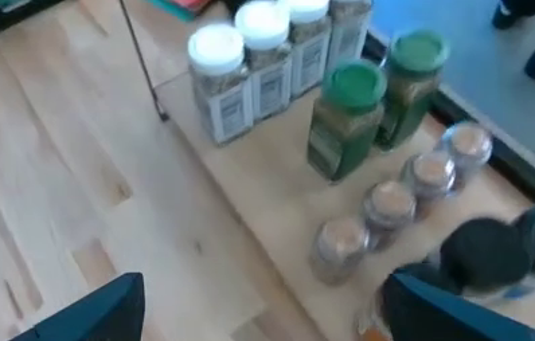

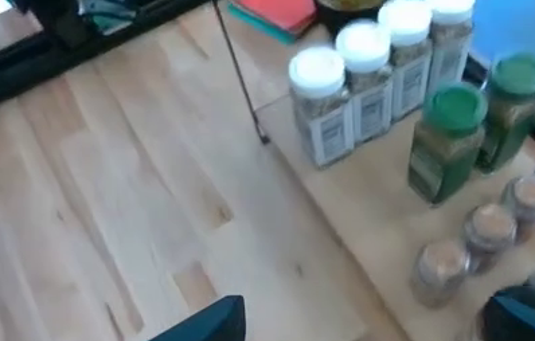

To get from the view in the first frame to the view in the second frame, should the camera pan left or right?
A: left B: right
A
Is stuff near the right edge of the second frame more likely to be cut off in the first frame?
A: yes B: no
B
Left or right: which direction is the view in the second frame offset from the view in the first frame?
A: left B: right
A
